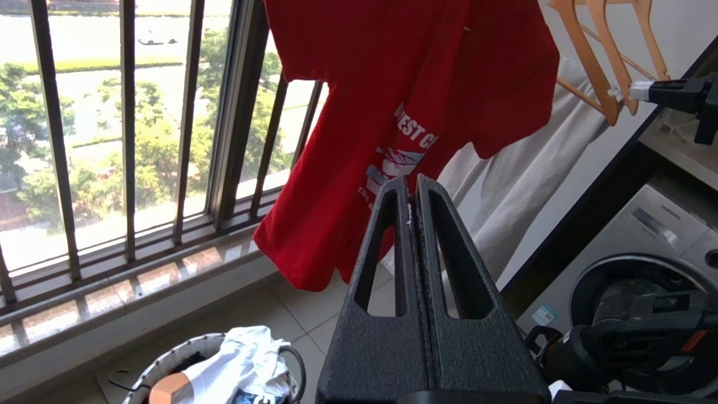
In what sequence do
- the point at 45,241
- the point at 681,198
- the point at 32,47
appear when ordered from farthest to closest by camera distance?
the point at 681,198
the point at 45,241
the point at 32,47

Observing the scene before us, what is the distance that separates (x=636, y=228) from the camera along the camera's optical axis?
1.304 meters

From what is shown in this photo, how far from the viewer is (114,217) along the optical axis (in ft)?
3.435

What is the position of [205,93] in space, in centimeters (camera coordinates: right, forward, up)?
(-36.1, 103.1, 25.6)

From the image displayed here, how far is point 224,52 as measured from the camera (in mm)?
1015

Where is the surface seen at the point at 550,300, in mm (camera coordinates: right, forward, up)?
(709, 1573, -363)

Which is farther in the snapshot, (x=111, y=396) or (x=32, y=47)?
(x=111, y=396)

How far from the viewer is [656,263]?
1271 millimetres

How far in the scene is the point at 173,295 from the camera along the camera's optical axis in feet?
3.847

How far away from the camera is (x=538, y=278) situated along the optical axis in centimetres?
166.0

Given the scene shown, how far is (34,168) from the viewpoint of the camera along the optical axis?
0.832 m

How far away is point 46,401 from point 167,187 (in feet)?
1.975

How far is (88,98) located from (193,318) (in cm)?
74.1

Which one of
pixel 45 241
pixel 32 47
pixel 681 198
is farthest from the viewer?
pixel 681 198

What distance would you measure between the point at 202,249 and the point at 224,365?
1.243ft

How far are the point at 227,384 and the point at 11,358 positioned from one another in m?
0.448

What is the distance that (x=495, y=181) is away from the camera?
3.243 feet

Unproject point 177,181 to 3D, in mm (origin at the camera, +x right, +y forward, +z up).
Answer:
(-449, 1085, 50)

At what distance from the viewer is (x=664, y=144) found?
1.278 m

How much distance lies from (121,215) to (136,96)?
0.322 m

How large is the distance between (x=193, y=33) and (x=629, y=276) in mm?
1412

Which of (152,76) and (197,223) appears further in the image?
(197,223)

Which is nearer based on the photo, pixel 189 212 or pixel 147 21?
pixel 147 21
